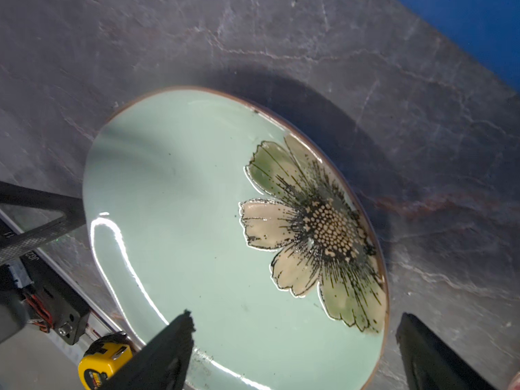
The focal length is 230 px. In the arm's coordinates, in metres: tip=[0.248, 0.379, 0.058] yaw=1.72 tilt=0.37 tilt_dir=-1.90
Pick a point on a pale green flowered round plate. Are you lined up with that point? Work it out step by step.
Pale green flowered round plate: at (230, 229)
Spot straight below the gripper: (314, 273)
Offset right in the image ≈ -0.052 m
Offset up in the image ≈ 0.017 m
Image right, in the arm's axes = (cos(yaw), sin(yaw)) = (cos(1.72), sin(1.72)) = (-0.149, 0.989)
Image up, in the arm's axes = (-sin(yaw), cos(yaw)) = (-0.989, -0.149)
Move = offset right * image right + offset up * image up = -0.052 * (-0.149, 0.989) + 0.017 * (-0.989, -0.149) = (-0.009, -0.054) m
Goal = tip + move = (0.248, 0.379) + (-0.009, -0.054) = (0.239, 0.325) m
Length of the move = sqrt((-0.009)^2 + (-0.054)^2) = 0.055 m
Lined up (within 0.02 m)? 0.055 >= 0.02, so no
